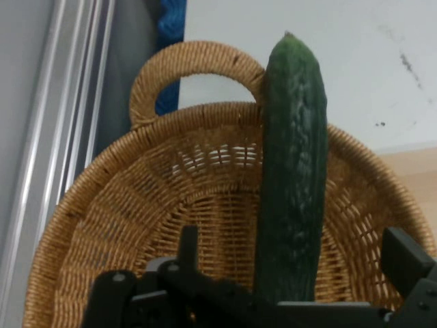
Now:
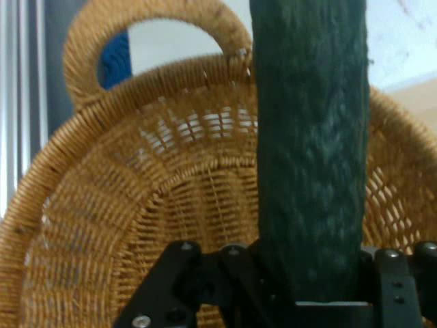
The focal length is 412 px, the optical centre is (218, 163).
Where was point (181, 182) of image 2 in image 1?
[204, 197]
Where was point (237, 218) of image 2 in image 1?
[246, 235]
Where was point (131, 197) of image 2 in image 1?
[160, 203]
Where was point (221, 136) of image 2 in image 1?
[244, 165]
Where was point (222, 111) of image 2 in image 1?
[249, 145]
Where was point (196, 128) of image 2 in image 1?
[224, 156]
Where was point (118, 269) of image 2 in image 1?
[140, 260]
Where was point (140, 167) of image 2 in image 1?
[172, 179]
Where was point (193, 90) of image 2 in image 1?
[228, 126]
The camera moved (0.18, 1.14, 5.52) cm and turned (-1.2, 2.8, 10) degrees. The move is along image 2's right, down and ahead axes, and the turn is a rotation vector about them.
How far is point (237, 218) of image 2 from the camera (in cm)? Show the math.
Match in image 1: (246, 235)
Lens distortion: small
Without the rotation = (246, 235) rotated by (1.2, -2.8, -10) degrees = (237, 222)
Parallax in y = 222 - 218 = 4 px, too small to triangulate
Depth ≈ 28.6 cm
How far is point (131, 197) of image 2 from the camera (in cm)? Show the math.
Match in image 1: (160, 203)
Lens distortion: small
Without the rotation = (160, 203) rotated by (1.2, -2.8, -10) degrees = (147, 206)
Parallax in x = 147 - 131 = 16 px
Pixels from centre = 147 - 218 = -71 px
Depth = (focal length × move right - pixels from centre × move ahead) / parallax = (412 × 0.18 - (-71) × 5.52) / 16 = (74.16 - (-391.92)) / 16 = 466.08 / 16 = 29.1 cm
